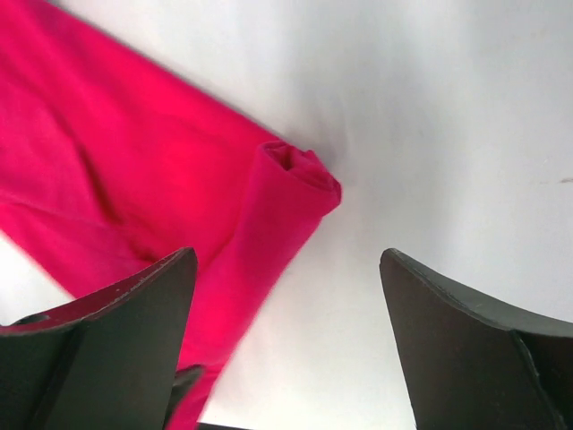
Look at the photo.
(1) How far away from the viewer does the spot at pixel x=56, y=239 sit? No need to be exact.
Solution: Around 33 centimeters.
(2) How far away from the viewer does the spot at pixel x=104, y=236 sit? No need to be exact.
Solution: Around 30 centimeters.
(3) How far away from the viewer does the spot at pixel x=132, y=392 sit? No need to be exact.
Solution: Around 9 centimeters.
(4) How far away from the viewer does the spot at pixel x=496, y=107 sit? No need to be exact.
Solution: Around 16 centimeters.
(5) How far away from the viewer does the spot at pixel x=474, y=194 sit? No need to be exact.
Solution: Around 18 centimeters.
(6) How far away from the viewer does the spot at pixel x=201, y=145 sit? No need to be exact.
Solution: Around 23 centimeters.
